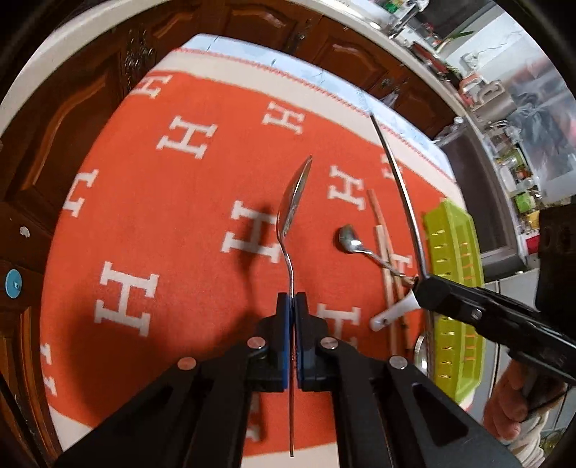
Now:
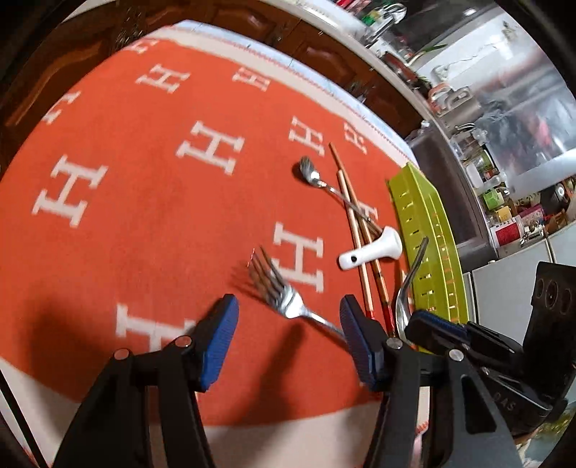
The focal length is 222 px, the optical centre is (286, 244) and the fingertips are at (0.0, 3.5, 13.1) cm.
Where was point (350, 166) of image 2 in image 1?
[388, 212]
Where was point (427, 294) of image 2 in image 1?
[447, 349]
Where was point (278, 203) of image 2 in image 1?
[320, 283]
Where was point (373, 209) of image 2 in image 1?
[407, 258]
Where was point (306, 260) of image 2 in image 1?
[343, 331]
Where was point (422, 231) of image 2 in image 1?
[452, 273]
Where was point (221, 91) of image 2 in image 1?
[253, 146]
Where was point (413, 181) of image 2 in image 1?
[447, 222]
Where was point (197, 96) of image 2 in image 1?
[228, 159]
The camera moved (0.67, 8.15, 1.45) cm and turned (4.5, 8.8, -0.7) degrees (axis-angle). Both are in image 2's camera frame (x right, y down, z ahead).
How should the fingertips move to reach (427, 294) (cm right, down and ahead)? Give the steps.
Match in image 1: (447, 349)
Lens distortion: too large to triangulate
Depth ~ 22.6 cm
Right of the camera ~ 17.1 cm
Down from the camera ~ 6.1 cm
From the fingertips = (right, down, depth) - fingertips = (17.1, 6.1, 22.6) - (0.0, 3.5, 13.1) = (17.1, 2.6, 9.5) cm
Between the fingers? no
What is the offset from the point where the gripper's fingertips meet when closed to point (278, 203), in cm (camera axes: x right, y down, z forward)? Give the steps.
Match in image 1: (320, 283)
Lens distortion: small
Without the rotation = (320, 283) rotated by (-4.5, -8.8, 0.7) degrees = (285, 301)
Parallax in y = 301 - 203 = 98 px
Pixels from centre = 301 - 244 = 57 px
Depth = (focal length * move down - pixels from centre * move ahead) / parallax = (222 * 8.15 - 57 * 1.45) / 98 = (1809.3 - 82.65) / 98 = 1726.65 / 98 = 17.6 cm
Right of the camera = (x - centre x) * depth / focal length = (278 - 286) * 17.6 / 222 = -0.6 cm
Down from the camera = (y - centre y) * depth / focal length = (203 - 244) * 17.6 / 222 = -3.3 cm
From the fingertips = (right, down, depth) - fingertips = (-0.6, -3.3, 17.6) - (0.0, 3.5, 13.1) = (-0.6, -6.8, 4.5) cm
Between the fingers? no
